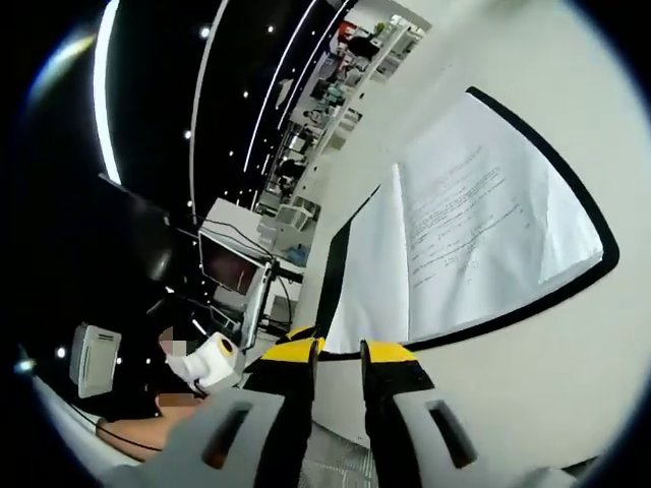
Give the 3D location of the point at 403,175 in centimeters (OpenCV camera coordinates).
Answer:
(11.0, -11.7, 31.6)

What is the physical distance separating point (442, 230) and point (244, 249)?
22.78 inches

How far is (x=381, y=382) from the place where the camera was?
0.215 feet

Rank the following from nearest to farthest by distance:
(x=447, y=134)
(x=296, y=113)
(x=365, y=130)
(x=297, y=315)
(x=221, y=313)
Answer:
(x=447, y=134) → (x=297, y=315) → (x=365, y=130) → (x=221, y=313) → (x=296, y=113)

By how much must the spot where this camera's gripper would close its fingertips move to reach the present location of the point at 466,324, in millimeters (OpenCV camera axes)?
(99, -2, 12)

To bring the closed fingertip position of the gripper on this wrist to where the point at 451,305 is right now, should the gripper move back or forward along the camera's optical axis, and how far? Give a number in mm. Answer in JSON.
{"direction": "forward", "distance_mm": 32}

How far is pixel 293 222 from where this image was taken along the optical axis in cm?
345.1

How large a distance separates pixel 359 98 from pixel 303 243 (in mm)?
2574

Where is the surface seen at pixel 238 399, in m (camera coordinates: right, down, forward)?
(-0.032, 0.050, 0.053)

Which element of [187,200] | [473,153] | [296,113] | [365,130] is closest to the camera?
[473,153]

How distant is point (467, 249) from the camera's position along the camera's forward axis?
161 millimetres

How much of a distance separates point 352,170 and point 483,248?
23.96 inches

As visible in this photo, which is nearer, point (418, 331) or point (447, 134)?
point (418, 331)

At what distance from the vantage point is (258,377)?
70 mm

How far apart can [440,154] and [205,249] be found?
27.92 inches

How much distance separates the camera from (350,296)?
0.349 meters

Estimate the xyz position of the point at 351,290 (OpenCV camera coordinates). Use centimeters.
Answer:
(2.9, 7.0, 35.5)

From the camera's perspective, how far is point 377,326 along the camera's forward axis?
0.802 feet

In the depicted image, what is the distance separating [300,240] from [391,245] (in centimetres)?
352.0

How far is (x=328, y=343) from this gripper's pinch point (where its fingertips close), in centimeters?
25.3

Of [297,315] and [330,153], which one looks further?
[330,153]

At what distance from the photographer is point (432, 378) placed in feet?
0.484

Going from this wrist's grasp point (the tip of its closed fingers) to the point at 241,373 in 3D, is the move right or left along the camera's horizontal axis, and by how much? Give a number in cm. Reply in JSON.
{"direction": "left", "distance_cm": 13.0}

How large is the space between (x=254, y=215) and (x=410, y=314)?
15.858ft

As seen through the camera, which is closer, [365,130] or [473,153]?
[473,153]

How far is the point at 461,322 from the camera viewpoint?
14.0 cm

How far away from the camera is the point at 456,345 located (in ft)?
0.473
